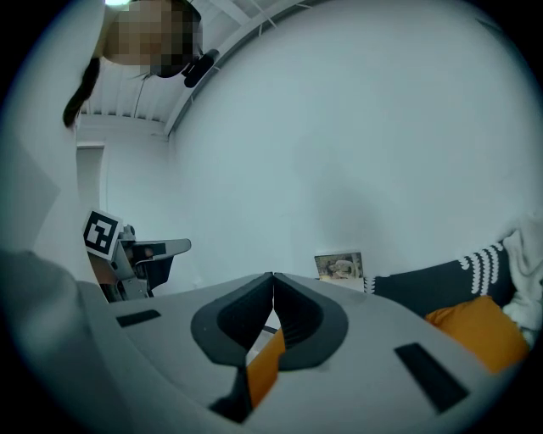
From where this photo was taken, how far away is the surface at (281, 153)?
654 mm
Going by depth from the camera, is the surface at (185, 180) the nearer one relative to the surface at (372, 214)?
no
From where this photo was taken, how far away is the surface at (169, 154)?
1566 mm
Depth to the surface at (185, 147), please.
1319 mm
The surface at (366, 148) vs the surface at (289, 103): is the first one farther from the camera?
no
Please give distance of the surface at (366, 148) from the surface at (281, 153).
412 mm
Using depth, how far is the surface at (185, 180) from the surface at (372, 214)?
1775 mm
